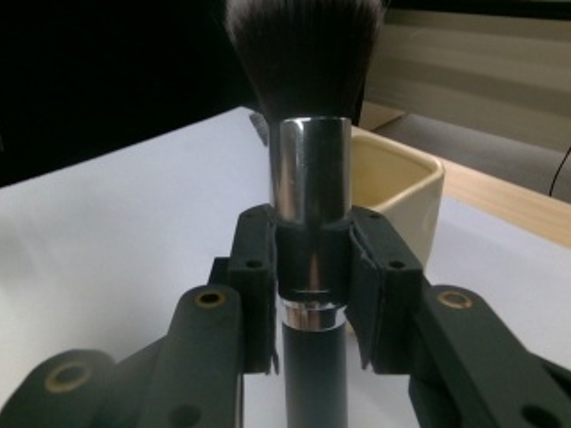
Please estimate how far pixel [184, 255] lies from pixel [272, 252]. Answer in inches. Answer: 11.1 inches
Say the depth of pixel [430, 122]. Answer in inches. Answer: 70.6 inches
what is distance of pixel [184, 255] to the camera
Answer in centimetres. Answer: 34.9 centimetres
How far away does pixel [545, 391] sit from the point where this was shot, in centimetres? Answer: 5.0 centimetres
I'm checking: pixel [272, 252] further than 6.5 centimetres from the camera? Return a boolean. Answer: True
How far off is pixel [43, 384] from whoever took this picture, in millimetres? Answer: 53 millimetres
